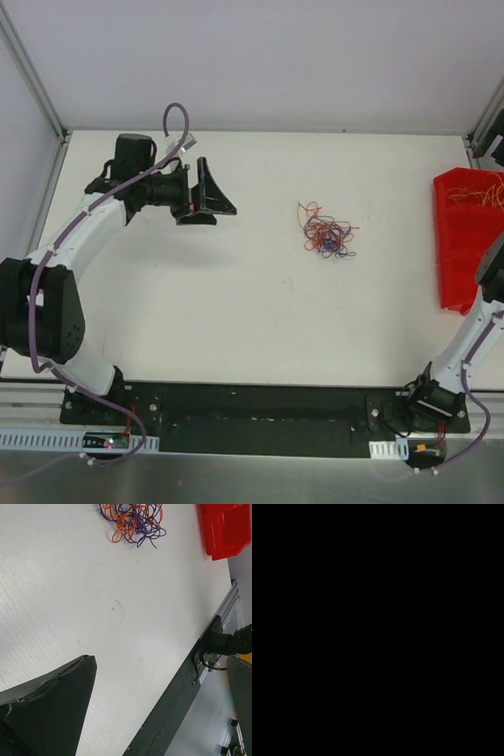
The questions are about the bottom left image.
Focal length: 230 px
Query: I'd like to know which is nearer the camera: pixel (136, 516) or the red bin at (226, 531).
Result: pixel (136, 516)
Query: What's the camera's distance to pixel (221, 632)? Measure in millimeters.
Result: around 690 millimeters
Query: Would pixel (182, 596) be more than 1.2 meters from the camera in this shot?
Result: no
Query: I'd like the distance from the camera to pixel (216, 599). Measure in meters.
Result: around 0.661 meters
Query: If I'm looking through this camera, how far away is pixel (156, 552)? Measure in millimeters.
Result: around 431 millimeters
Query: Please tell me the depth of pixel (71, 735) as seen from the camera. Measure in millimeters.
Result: around 115 millimeters
